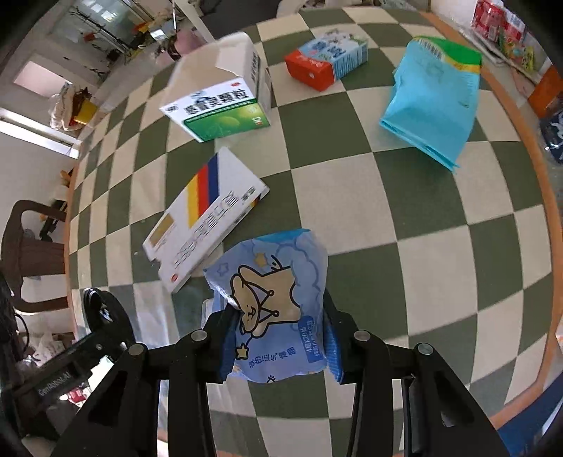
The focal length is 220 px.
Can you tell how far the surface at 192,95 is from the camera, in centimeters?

That's 14.0 centimeters.

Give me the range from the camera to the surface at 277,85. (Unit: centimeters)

It's roughly 20.2 centimeters from the lens.

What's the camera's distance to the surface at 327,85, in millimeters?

Estimated at 181 millimeters.

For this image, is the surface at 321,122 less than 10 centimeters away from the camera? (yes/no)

No

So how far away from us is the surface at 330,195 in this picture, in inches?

Depth: 6.9 inches.

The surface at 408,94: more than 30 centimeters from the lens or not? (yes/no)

No

